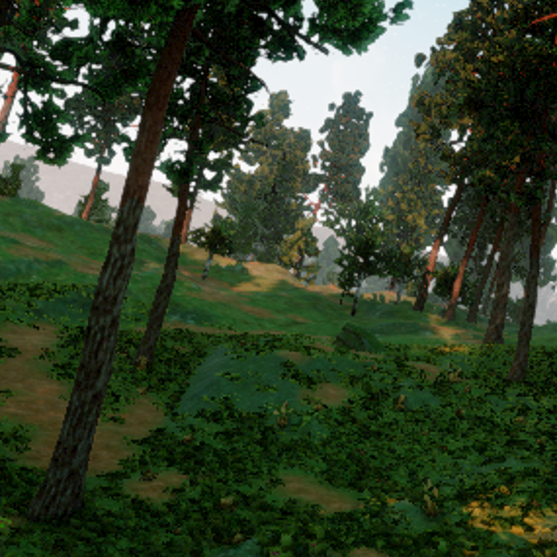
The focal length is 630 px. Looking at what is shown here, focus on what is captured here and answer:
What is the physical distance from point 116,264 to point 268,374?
11751mm

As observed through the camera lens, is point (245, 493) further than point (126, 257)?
Yes

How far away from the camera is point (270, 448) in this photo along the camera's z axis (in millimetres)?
21047

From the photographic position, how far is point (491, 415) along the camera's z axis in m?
24.8

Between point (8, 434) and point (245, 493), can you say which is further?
point (8, 434)

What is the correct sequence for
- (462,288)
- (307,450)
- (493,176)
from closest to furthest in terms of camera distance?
(307,450) → (493,176) → (462,288)

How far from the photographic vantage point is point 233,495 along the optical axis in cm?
1768

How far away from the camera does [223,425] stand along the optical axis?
2329 centimetres

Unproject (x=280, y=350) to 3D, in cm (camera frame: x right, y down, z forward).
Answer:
(36, 310, 2893)

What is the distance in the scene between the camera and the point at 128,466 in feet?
66.3

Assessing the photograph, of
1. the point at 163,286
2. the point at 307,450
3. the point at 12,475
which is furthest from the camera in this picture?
the point at 163,286

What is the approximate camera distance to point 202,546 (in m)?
15.2

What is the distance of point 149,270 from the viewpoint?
48358mm

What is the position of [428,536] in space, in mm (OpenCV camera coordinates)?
(3462, 5677, 14187)

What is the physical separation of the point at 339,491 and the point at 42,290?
2396cm

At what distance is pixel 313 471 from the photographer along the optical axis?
779 inches

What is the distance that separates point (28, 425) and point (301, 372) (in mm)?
9787

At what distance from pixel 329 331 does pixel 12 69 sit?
30.8 meters

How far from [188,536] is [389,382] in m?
14.2

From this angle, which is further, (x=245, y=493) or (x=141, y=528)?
(x=245, y=493)

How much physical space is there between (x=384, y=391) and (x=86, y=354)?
14.3m

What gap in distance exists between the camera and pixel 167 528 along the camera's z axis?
15.9m

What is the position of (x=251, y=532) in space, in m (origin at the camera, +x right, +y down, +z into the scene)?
(-0.44, 5.85, 15.73)
